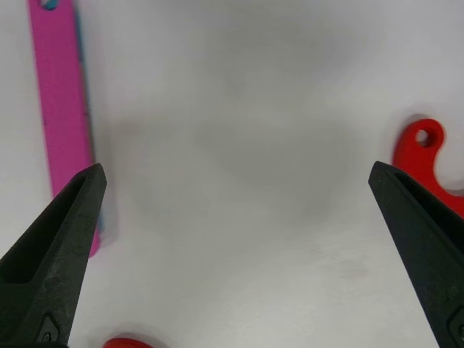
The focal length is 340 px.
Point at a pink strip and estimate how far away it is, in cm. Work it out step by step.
Position in the image: (54, 28)
Opposite edges: (40, 98), (84, 92)
Apparent size = √((84 − 40)² + (98 − 92)²) = 44 px
Physical size ≈ 2.0 cm
Depth = focal length × physical size ÷ apparent size = 340 × 2.0 ÷ 44 = 15.5 cm
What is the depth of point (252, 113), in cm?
17.3
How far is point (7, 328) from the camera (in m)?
0.063
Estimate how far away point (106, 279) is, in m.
0.183
